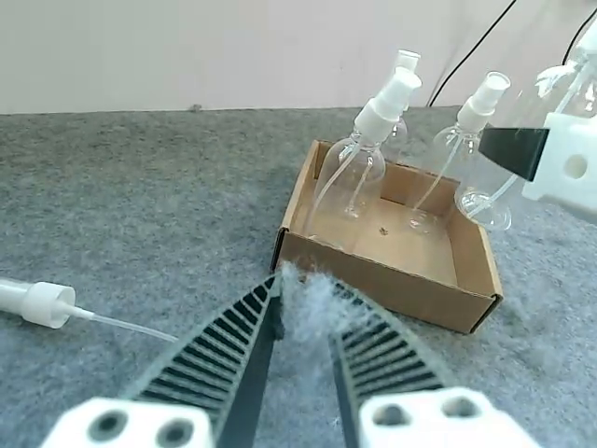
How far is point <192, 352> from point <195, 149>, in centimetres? The distance is about 33.9 centimetres.
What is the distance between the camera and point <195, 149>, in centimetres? 41.4 centimetres or so.
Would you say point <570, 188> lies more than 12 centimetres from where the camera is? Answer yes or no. yes
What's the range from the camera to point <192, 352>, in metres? 0.100 metres or so.
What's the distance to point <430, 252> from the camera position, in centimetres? About 36.6 centimetres.
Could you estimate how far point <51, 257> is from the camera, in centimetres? The depth is 26.8 centimetres.
